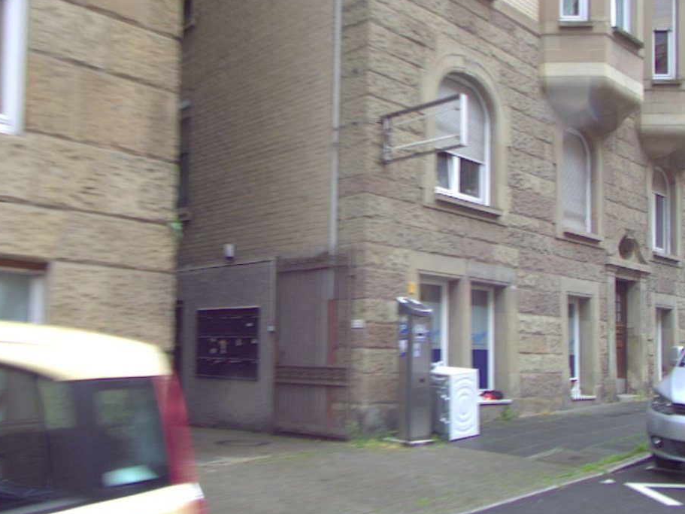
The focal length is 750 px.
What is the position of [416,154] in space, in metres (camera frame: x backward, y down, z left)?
(-10.33, -1.31, -0.97)

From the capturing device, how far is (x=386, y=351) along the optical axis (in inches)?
380

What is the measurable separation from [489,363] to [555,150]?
3.84 metres

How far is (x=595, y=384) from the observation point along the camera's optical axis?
13977 mm

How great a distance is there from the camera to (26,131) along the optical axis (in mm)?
6385

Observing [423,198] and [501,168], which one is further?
[501,168]

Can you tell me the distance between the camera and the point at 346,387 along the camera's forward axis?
9556mm

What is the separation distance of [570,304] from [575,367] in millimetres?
1143

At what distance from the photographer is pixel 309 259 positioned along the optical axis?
1024cm

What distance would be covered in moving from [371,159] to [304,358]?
2.70 meters

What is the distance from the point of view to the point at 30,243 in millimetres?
6274

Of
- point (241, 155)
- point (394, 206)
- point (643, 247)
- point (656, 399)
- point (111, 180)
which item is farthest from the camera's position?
point (643, 247)

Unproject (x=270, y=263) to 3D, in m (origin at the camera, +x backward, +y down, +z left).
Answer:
(-10.82, 0.10, 1.06)

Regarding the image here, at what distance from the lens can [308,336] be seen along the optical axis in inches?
398

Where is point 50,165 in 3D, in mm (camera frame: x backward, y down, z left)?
(-6480, -790, 2608)

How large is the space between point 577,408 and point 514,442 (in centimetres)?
408

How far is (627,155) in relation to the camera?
15.5m

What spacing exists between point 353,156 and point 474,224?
2.47m

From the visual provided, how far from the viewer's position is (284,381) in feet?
34.0

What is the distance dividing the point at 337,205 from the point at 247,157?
2.18m

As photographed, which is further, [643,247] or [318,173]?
[643,247]

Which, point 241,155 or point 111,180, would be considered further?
point 241,155

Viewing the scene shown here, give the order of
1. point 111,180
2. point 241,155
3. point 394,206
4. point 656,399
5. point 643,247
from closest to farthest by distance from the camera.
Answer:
1. point 111,180
2. point 656,399
3. point 394,206
4. point 241,155
5. point 643,247
